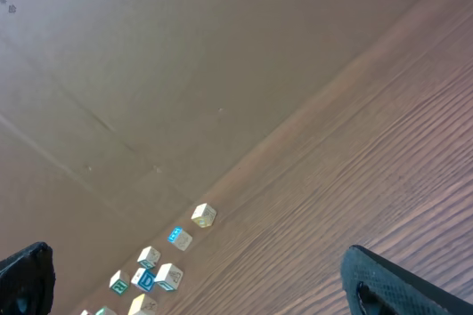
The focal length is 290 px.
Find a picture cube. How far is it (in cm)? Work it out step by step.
Pixel: (169, 274)
Edge pixels: (158, 272), (179, 282)
Apparent size = sqrt((179 - 158)^2 + (282 - 272)^2) = 23 px
Physical size ≈ 3.8 cm
Depth = focal length * physical size / apparent size = 290 * 3.8 / 23 = 47.9 cm
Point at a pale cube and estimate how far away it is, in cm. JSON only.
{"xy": [142, 302], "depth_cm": 45.1}
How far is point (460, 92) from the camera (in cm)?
32.0
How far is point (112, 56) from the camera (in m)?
0.546
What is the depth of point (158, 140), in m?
0.610
